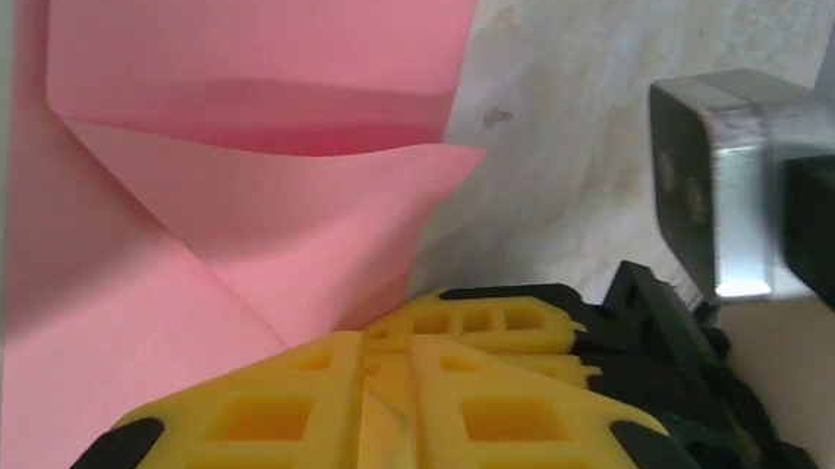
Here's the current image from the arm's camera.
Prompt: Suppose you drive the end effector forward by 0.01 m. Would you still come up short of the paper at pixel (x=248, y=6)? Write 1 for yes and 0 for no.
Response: 1

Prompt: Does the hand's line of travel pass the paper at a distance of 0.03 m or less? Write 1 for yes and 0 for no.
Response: 0

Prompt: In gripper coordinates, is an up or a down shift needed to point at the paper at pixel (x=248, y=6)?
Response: up

